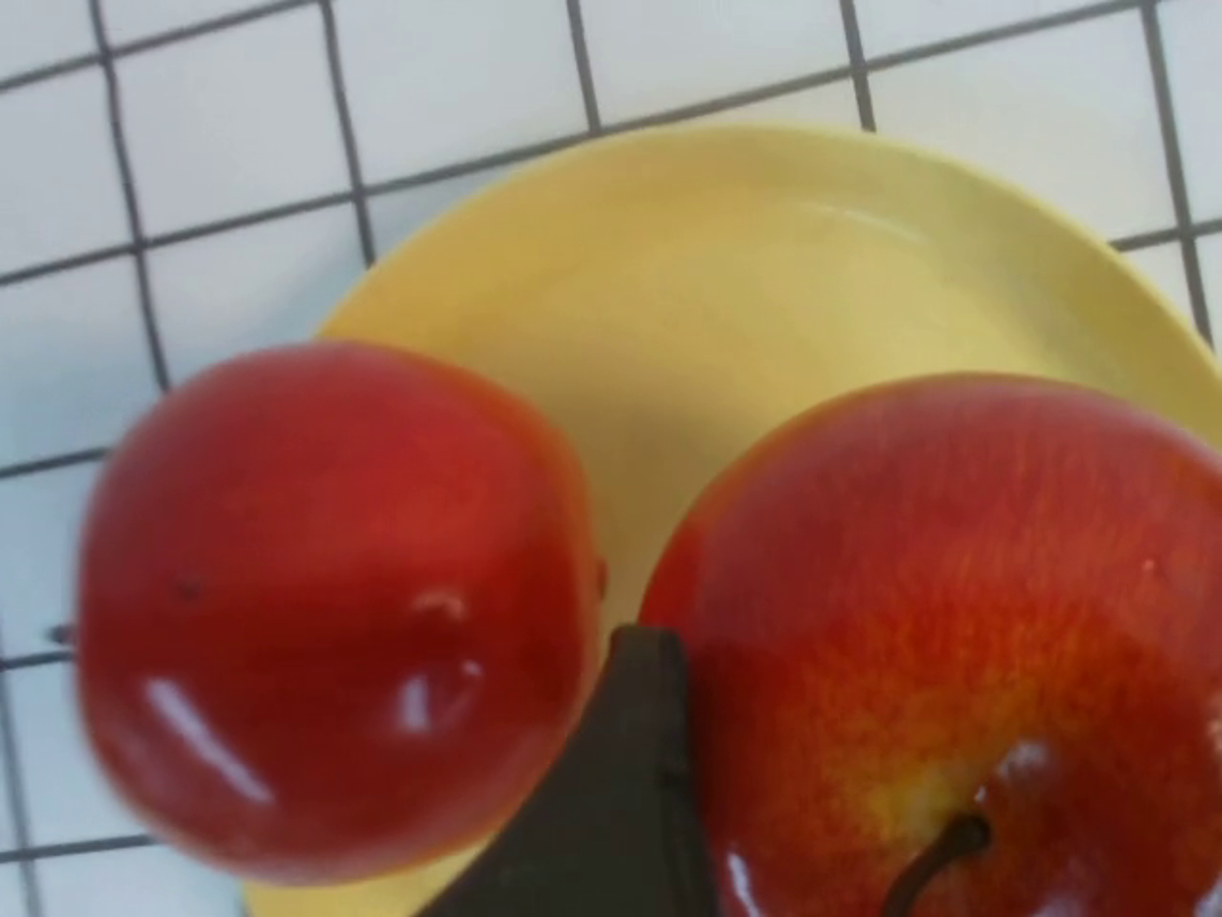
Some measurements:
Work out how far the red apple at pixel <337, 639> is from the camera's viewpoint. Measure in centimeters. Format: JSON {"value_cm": 14.2}
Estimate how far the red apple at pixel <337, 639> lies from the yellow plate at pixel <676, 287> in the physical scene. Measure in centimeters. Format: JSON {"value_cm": 9.9}
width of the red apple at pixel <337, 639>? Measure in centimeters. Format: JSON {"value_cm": 6.8}
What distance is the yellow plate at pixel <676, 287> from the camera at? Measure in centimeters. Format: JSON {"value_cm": 21.1}
